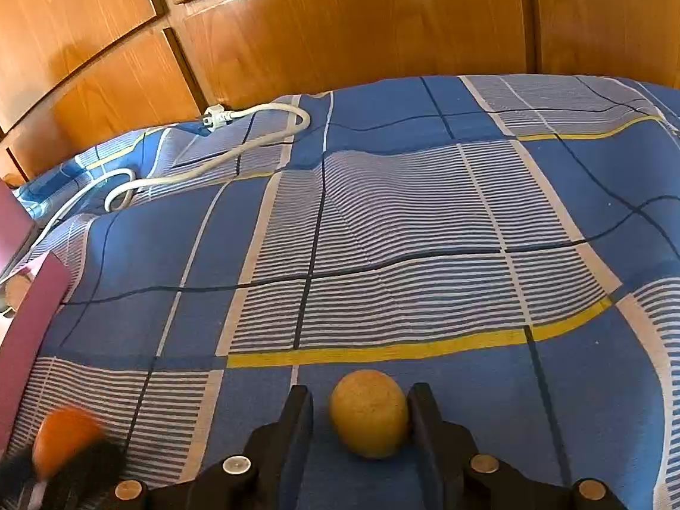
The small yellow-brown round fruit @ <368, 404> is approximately 2.3 centimeters in width.
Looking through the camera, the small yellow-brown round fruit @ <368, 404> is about 10.5 centimeters away.
